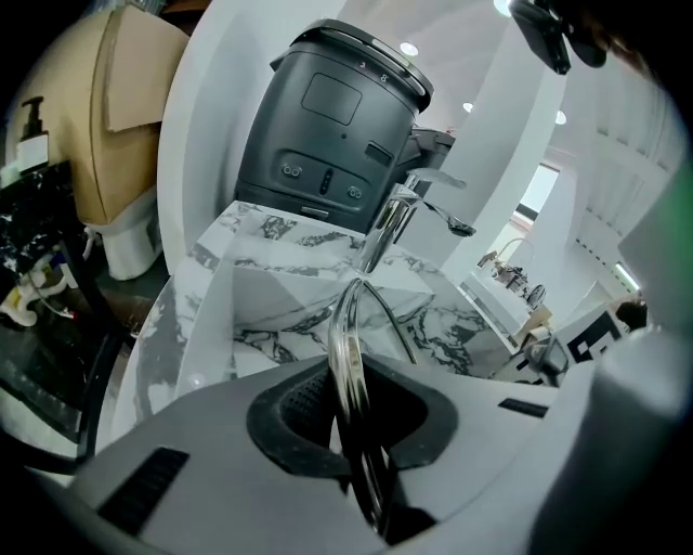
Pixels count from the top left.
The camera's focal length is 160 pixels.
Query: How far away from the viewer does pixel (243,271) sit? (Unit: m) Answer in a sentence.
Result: Pixel (243,271) appears at a camera distance of 0.177 m.
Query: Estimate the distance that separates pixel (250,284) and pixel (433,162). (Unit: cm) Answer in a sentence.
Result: The real-world distance between pixel (250,284) and pixel (433,162) is approximately 97.5 cm.
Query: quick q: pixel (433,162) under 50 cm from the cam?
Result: No.
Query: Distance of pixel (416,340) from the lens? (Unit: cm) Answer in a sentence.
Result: From the viewpoint of this photo, pixel (416,340) is 38.1 cm away.
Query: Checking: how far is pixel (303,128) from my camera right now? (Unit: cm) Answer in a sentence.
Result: In this image, the depth of pixel (303,128) is roughly 38.3 cm.
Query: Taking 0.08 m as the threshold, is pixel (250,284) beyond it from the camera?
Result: Yes.
